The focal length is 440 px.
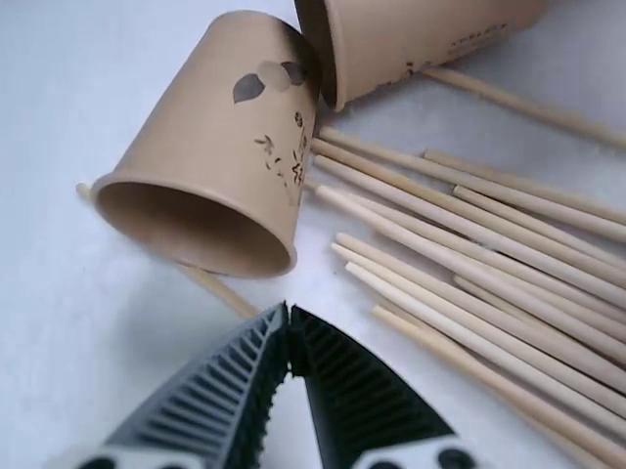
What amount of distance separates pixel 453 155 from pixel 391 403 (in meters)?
0.105

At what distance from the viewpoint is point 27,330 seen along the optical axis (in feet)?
0.633

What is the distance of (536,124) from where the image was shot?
16.3cm

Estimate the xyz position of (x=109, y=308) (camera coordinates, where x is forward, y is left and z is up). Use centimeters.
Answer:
(18.6, 8.0, -3.3)

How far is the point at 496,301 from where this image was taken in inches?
5.75

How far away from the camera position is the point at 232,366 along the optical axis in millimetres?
102

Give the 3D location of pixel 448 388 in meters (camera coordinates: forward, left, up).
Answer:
(0.147, -0.048, -0.053)

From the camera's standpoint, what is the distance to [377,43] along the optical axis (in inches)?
5.59

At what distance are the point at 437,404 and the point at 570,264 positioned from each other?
2.47 inches

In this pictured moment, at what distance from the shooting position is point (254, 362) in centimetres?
10.4

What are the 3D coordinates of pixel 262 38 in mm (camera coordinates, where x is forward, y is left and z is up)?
(146, 13, 62)

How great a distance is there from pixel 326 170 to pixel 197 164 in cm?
7.0

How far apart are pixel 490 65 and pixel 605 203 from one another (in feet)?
0.216

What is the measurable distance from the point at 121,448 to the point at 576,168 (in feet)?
0.526

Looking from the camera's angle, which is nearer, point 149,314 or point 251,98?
point 251,98

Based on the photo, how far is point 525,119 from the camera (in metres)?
0.164

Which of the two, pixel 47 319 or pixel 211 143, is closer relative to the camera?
pixel 211 143

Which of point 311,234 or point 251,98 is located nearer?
point 251,98

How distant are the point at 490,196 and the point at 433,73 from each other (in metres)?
0.054

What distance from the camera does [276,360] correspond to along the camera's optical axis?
0.378ft

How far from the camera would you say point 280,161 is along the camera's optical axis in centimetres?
13.4
